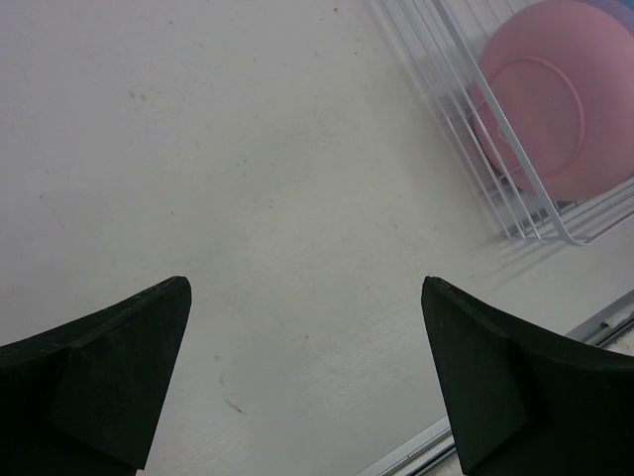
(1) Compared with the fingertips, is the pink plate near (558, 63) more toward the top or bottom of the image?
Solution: Top
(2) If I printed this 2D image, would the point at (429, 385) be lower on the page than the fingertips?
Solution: Yes
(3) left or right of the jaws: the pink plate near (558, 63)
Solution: Right
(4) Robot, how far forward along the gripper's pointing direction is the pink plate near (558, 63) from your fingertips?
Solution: About 9.6 in
